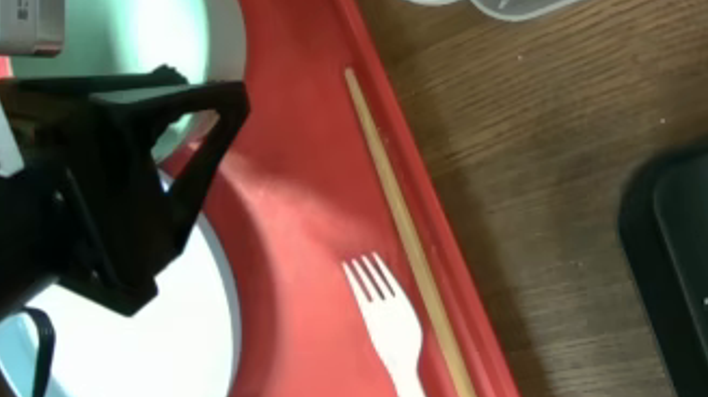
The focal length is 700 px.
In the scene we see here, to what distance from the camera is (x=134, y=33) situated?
1.166 ft

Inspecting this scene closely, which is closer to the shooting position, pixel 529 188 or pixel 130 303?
pixel 130 303

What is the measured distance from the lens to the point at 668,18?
0.251m

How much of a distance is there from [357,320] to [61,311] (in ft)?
0.631

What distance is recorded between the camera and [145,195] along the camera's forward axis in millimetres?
240

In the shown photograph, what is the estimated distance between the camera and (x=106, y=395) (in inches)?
16.10

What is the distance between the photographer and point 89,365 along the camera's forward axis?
41.1cm

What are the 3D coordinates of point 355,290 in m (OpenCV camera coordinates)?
(0.001, 0.042, 0.325)

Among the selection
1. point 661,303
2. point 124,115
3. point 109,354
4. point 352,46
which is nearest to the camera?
point 124,115

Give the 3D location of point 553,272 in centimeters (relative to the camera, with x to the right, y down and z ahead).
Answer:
(8.2, 3.1, 28.7)

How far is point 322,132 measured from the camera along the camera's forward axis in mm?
320

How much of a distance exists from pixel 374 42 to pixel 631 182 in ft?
0.399

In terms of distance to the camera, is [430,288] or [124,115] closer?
[124,115]

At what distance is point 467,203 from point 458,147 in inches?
0.95

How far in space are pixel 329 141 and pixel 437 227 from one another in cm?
6.4

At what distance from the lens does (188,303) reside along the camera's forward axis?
1.211 feet

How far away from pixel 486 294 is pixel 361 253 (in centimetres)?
6.0

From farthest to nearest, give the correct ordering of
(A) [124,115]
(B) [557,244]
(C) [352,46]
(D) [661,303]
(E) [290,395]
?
(E) [290,395] > (C) [352,46] > (B) [557,244] > (D) [661,303] > (A) [124,115]

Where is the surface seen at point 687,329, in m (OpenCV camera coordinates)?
(0.127, 0.050, 0.263)

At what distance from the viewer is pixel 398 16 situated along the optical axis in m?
0.297

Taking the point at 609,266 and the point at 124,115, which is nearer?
the point at 124,115

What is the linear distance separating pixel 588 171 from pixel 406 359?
0.376 feet

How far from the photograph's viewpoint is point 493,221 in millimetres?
294
